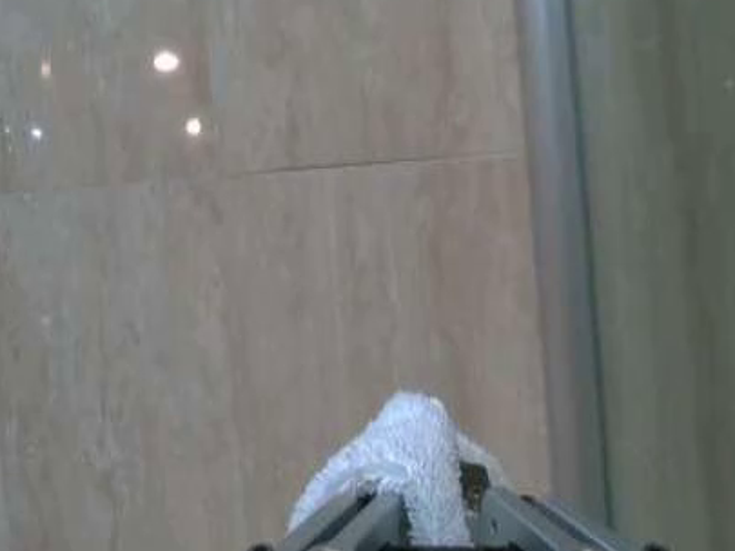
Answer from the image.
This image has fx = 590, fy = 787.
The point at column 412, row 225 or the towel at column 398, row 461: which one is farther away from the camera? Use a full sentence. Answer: Of the pair the point at column 412, row 225 and the towel at column 398, row 461, the one farther out is the point at column 412, row 225.
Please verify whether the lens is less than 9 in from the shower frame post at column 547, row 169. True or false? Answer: False
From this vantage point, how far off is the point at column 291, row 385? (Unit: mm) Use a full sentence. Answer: The estimated depth of the point at column 291, row 385 from the camera is 467 mm.
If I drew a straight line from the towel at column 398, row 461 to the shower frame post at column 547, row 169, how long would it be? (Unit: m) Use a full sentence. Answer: The estimated distance from the shower frame post at column 547, row 169 to the towel at column 398, row 461 is 0.364 m.
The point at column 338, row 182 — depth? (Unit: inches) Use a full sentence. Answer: The z-distance from the camera to the point at column 338, row 182 is 18.9 in.
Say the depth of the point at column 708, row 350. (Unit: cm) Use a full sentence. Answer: The depth of the point at column 708, row 350 is 51.9 cm.
